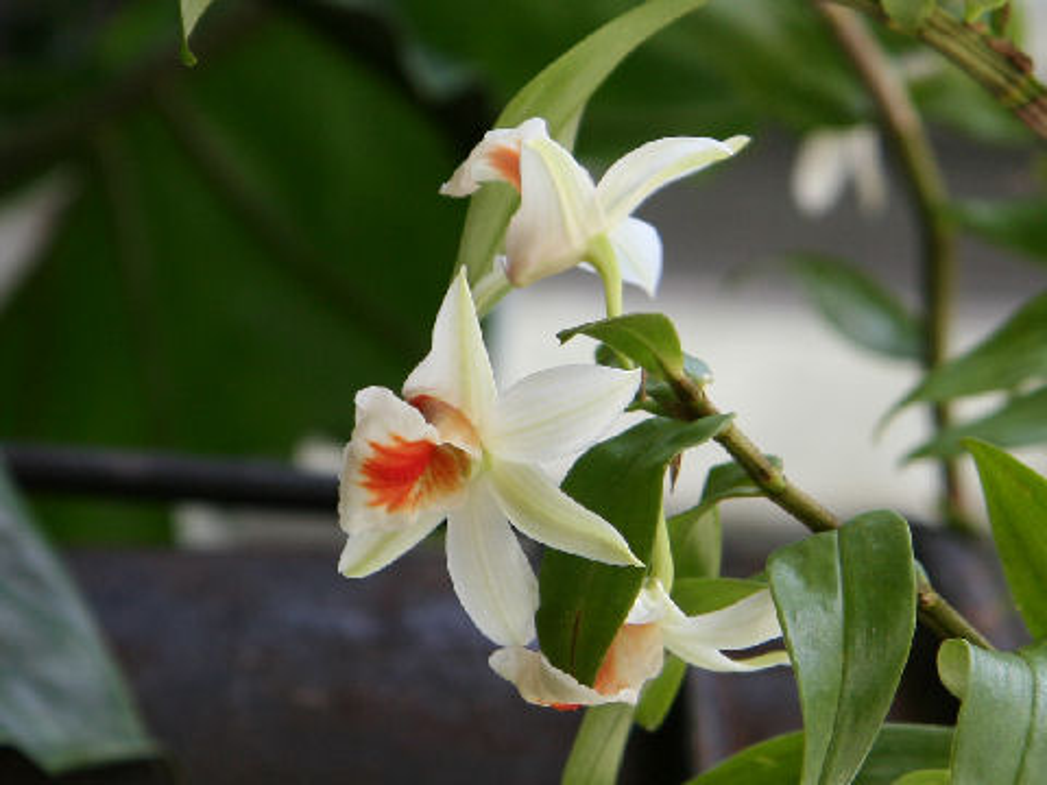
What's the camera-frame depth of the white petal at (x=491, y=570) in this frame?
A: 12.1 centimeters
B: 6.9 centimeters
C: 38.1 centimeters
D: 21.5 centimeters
C
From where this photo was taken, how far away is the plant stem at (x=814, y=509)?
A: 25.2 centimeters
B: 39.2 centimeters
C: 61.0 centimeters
B
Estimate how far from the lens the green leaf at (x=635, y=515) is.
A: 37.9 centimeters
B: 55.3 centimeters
A
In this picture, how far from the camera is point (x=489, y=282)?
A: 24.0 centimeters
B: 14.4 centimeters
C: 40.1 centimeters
C
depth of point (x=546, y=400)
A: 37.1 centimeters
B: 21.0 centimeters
A
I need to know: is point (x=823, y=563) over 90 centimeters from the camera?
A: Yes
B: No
B
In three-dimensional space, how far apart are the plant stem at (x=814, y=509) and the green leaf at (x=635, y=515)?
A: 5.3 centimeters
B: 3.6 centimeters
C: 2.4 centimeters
B
